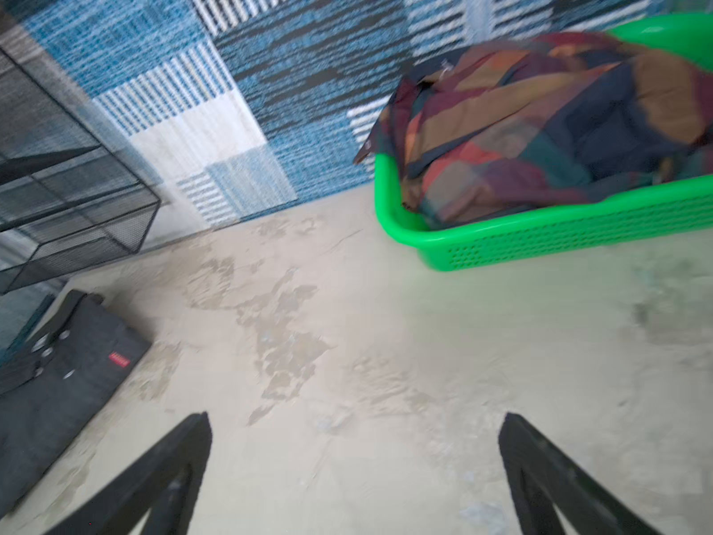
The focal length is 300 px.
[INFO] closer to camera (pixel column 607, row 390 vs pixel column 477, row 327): Pixel column 607, row 390.
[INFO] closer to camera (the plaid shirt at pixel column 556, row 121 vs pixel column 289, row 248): The plaid shirt at pixel column 556, row 121.
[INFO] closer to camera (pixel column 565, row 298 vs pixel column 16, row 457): Pixel column 565, row 298.
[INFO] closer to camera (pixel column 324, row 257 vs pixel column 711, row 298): Pixel column 711, row 298.
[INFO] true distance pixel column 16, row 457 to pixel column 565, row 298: 67.4 cm.
